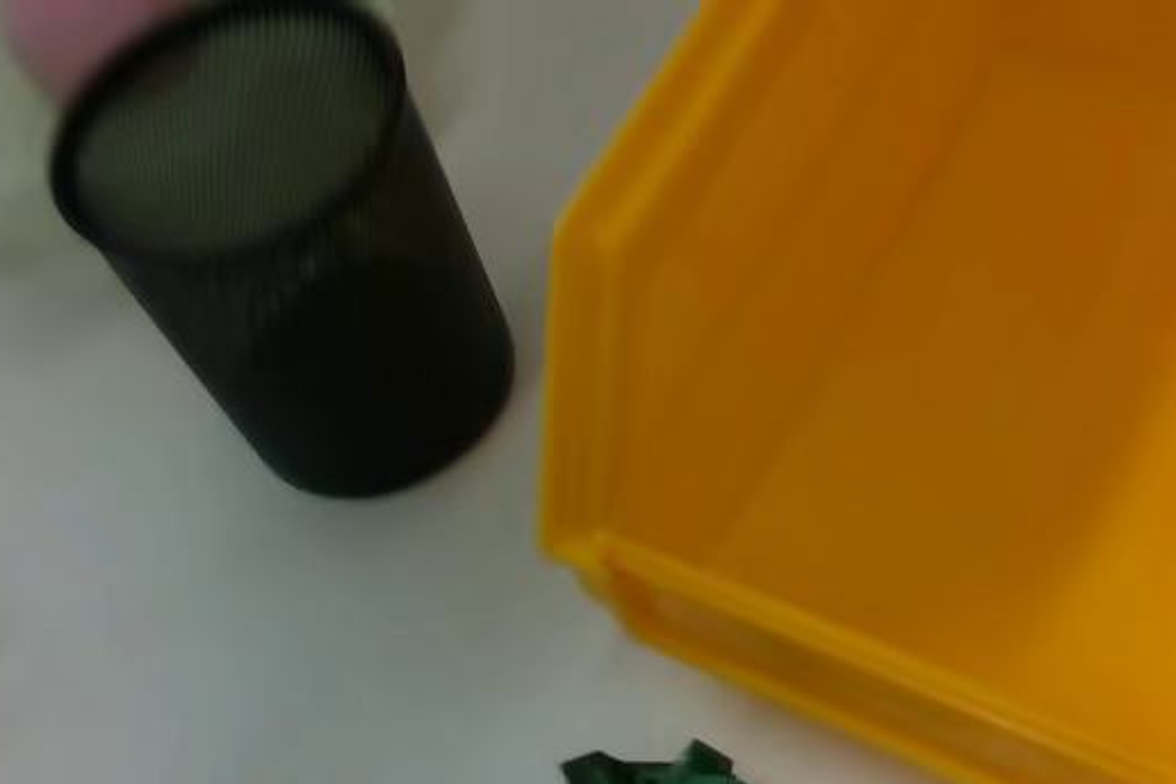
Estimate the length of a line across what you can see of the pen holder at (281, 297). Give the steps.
Real size ≈ 7.9 cm
Edges: (173, 348), (430, 137)
Size in pixels = √((430 - 173)² + (348 - 137)²) = 333 px
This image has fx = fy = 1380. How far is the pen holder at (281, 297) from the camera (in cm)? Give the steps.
Depth = focal length · real size / size in pixels = 1380 · 7.9 / 333 = 32.7 cm
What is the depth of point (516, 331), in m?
0.397
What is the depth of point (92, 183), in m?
0.318
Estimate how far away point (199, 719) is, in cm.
35.2
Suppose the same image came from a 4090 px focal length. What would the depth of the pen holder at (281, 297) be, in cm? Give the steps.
Depth = focal length · real size / size in pixels = 4090 · 7.9 / 333 = 97.0 cm
